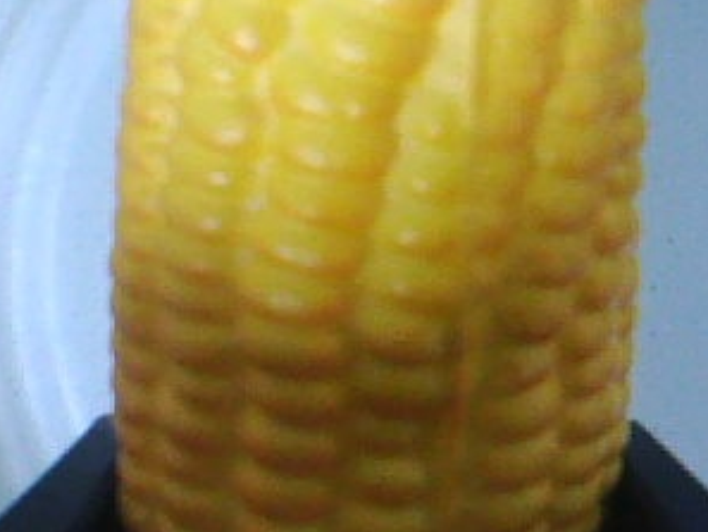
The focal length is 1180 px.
point (199, 25) further than 7 inches from cam
Write 1 for yes and 0 for no. 0
Estimate how far from the lens point (289, 490) is. In inches, please. Leave out the unit. 3.5
Which would the camera see as farther away: point (644, 356) or point (401, 459)? point (644, 356)
I'd like the distance from the camera to point (446, 461). In inches, please. Leave out the unit. 3.5
what is distance of point (199, 65) to the camera
In inches, please. Leave out the unit. 3.3
Would you say point (594, 301) sits under 2.6 inches away from the camera? Write 1 for yes and 0 for no. 0
Distance, point (401, 459) to point (199, 25) (inches)? Leave out the unit. 1.4
